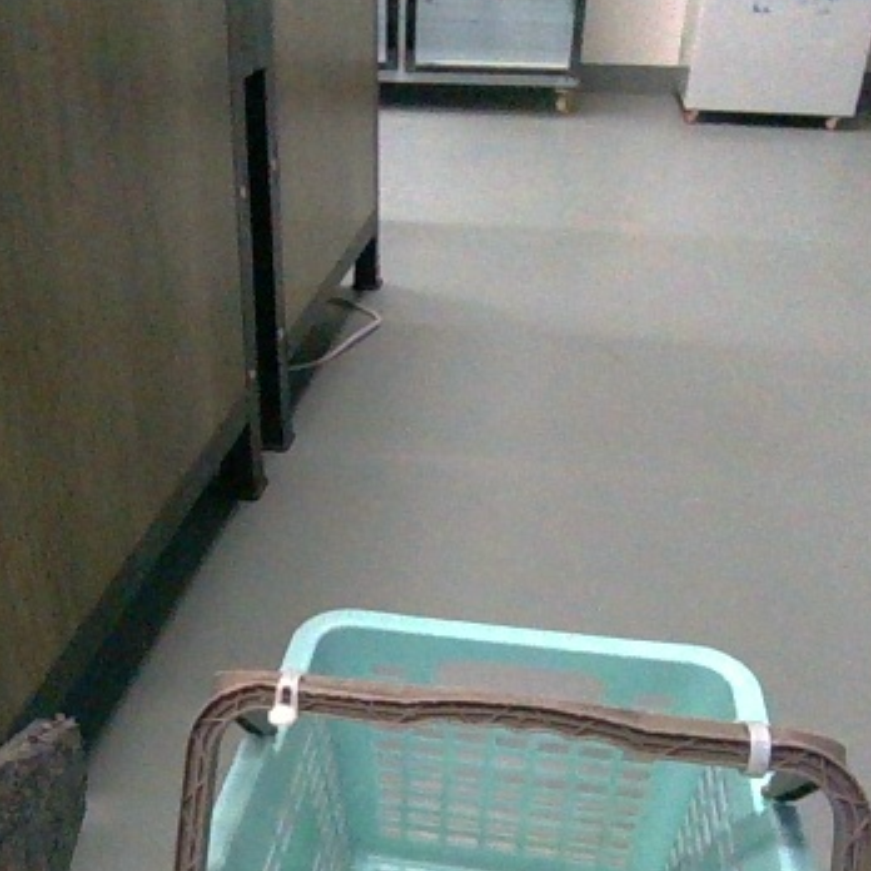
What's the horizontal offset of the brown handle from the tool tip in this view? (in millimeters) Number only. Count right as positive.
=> +118
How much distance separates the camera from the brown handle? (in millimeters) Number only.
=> 384
